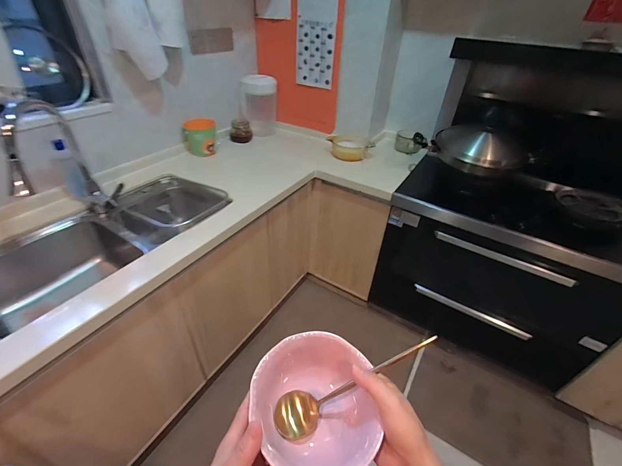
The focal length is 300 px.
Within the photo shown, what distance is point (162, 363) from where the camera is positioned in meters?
1.007

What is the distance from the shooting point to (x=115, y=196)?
1056mm

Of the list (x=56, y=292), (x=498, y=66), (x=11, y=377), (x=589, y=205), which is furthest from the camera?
(x=498, y=66)

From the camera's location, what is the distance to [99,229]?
1.026 m

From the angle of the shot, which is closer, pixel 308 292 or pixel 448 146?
pixel 448 146

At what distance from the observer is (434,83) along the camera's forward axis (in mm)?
1407

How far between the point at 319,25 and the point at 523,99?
1183 mm

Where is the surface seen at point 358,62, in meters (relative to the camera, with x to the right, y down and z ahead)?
(0.220, -0.794, 1.391)

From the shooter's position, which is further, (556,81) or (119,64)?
(556,81)

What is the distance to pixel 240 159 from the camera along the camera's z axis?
1.640 meters

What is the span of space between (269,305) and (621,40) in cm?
175.1

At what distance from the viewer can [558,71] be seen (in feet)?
4.354

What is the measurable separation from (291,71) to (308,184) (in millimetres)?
619

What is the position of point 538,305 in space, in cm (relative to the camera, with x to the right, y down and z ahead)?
(90.3, 28.7, 118.3)

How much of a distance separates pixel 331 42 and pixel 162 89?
2.533 feet

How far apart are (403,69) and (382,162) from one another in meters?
0.460

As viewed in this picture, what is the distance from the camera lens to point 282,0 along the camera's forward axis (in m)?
1.384

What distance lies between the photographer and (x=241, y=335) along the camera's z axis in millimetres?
1361

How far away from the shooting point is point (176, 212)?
1.270 meters

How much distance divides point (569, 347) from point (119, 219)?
1.796 meters

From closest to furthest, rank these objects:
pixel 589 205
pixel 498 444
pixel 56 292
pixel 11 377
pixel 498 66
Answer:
pixel 11 377, pixel 56 292, pixel 589 205, pixel 498 444, pixel 498 66

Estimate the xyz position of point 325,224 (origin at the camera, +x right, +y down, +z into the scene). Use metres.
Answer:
(0.073, -0.046, 1.560)

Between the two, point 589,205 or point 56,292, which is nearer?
point 56,292
